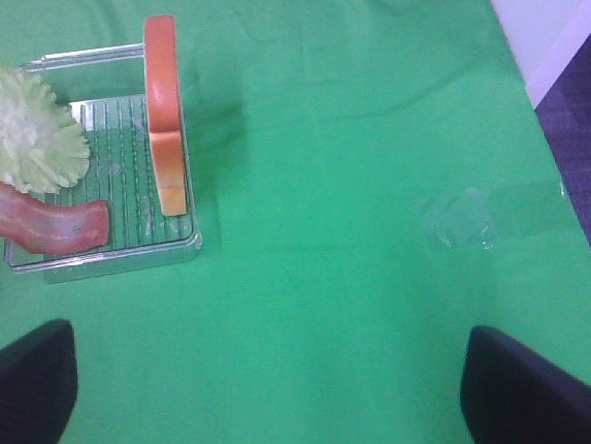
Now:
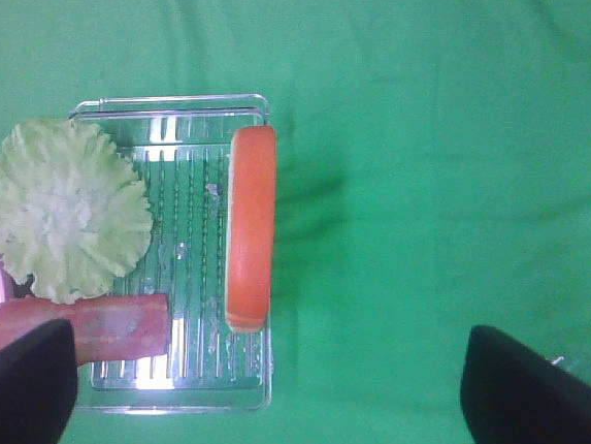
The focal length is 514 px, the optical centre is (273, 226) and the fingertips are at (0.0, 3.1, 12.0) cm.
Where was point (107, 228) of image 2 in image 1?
[52, 151]
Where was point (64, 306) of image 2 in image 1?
[19, 194]
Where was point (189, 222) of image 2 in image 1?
[121, 149]
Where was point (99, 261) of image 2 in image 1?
[46, 171]
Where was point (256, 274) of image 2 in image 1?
[167, 95]
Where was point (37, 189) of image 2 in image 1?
out of view
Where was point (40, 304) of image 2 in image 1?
[0, 185]
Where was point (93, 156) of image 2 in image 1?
[38, 98]
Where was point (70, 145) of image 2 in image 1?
[20, 84]
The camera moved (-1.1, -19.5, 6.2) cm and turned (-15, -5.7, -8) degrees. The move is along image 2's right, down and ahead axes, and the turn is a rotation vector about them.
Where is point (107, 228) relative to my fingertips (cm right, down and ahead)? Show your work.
In image 1: (52, 151)
Lens distortion: small
With the camera's turn undone = (52, 151) rotated by (15, 5.7, 8) degrees = (117, -18)
Parallax in y = -18 − 228 = -246 px
Pixels from centre = -18 − 226 = -244 px
Depth = (focal length × move down − pixels from centre × move ahead) / parallax = (514 × (-19.5) − (-244) × 6.2) / (-246) = (-10023 − (-1512.8)) / (-246) = -8510.2 / (-246) = 34.6 cm
Right of the camera = (x − centre x) × depth / focal length = (107 − 273) × 34.6 / 514 = -11.2 cm
Down from the camera = (y − centre y) × depth / focal length = (228 − 226) × 34.6 / 514 = 0.1 cm
Offset = (right, down, depth) − fingertips = (-11.2, 0.1, 34.6) − (0.0, 3.1, 12.0) = (-11.2, -3.0, 22.6) cm
If I closed now, would that point be between the fingertips? no
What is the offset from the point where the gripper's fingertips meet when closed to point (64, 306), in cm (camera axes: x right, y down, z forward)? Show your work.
In image 1: (19, 194)
Lens distortion: small
With the camera's turn undone = (19, 194) rotated by (15, 5.7, 8) degrees = (83, 25)
Parallax in y = 25 − 306 = -281 px
Pixels from centre = 25 − 226 = -201 px
Depth = (focal length × move down − pixels from centre × move ahead) / parallax = (514 × (-19.5) − (-201) × 6.2) / (-281) = (-10023 − (-1246.2)) / (-281) = -8776.8 / (-281) = 31.2 cm
Right of the camera ≈ -12.5 cm
Down from the camera ≈ 4.8 cm
Offset = (right, down, depth) − fingertips = (-12.5, 4.8, 31.2) − (0.0, 3.1, 12.0) = (-12.5, 1.7, 19.2) cm
If I closed now, would that point be between the fingertips? no
